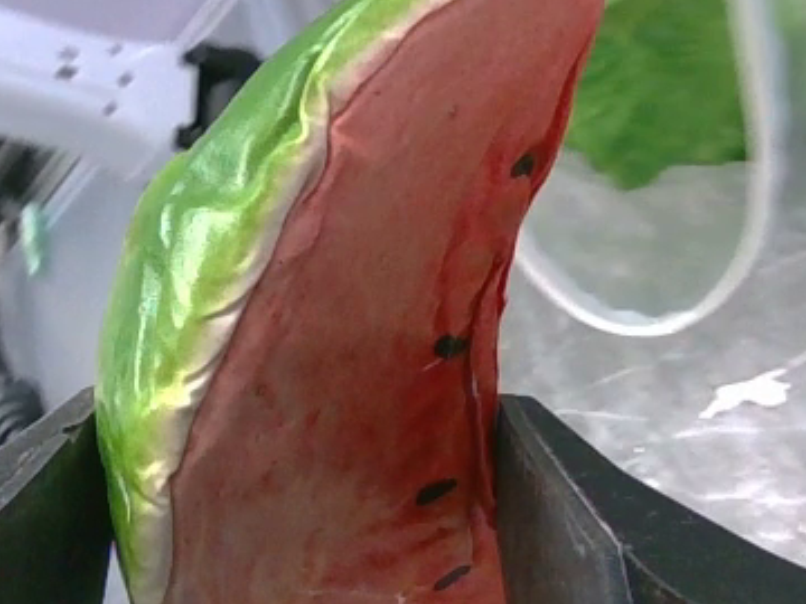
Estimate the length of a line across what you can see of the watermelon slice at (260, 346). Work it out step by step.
Actual span ≈ 5.0 cm
Endpoints: (105, 331), (495, 371)
Span in pixels = √((495 - 105)² + (371 - 331)²) = 392 px
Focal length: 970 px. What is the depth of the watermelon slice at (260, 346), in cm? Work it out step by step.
Distance = focal length × actual span / span in pixels = 970 × 5.0 / 392 = 12.4 cm
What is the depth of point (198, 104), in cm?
51.6
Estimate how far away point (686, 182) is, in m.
0.460
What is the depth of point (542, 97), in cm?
11.8
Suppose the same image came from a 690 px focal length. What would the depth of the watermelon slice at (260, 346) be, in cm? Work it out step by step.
Distance = focal length × actual span / span in pixels = 690 × 5.0 / 392 = 8.8 cm
